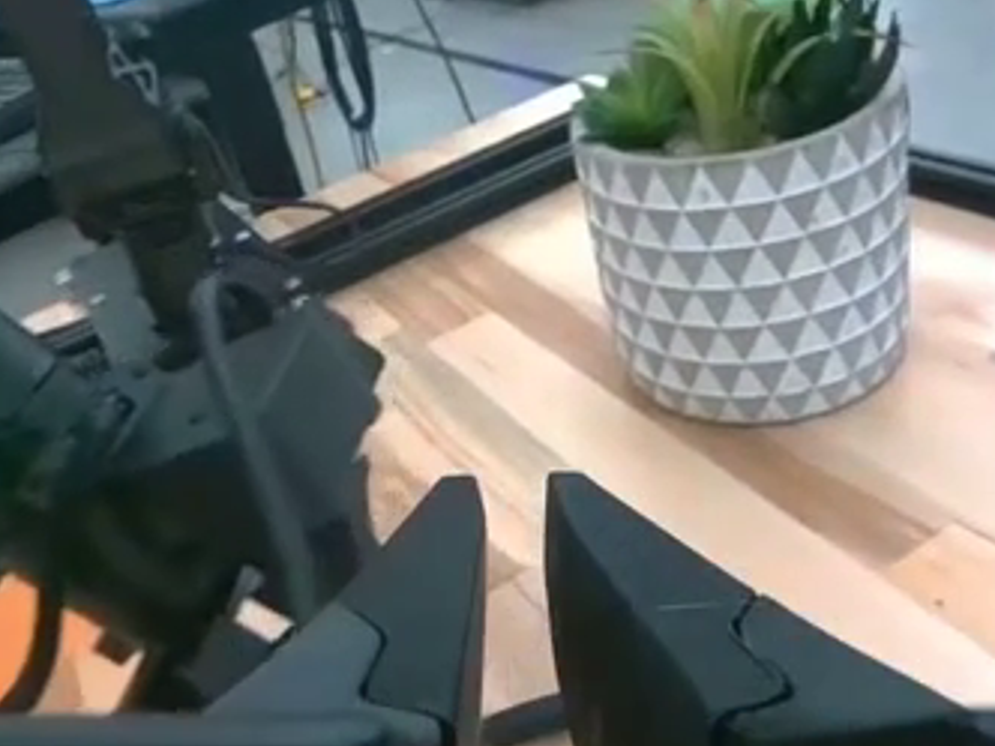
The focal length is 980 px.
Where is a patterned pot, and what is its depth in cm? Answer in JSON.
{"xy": [753, 244], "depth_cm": 36.7}
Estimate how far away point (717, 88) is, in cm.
36.2
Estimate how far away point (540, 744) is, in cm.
31.3
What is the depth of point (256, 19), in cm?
100.9
